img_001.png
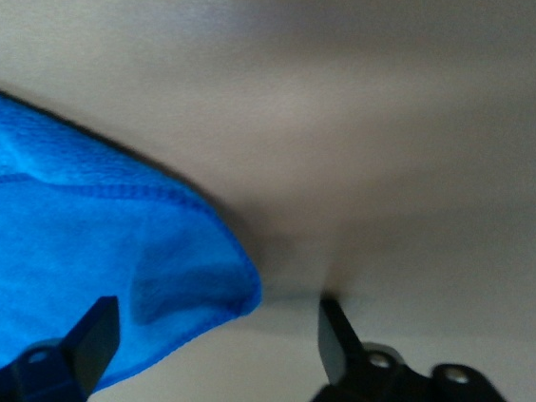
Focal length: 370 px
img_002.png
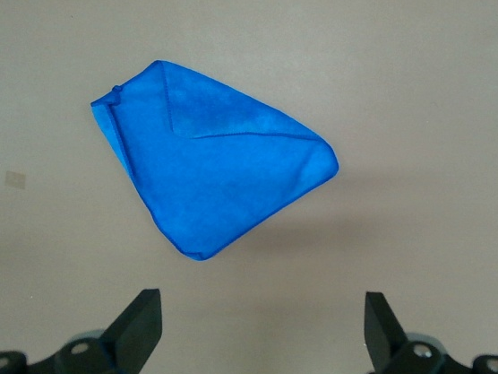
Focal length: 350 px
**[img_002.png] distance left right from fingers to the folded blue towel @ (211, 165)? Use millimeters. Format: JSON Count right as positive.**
{"right_mm": -105}

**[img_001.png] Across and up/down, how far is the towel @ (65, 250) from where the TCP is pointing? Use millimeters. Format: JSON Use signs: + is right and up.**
{"right_mm": -73, "up_mm": 24}

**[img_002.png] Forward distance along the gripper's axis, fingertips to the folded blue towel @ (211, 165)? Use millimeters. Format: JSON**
{"answer_mm": 380}

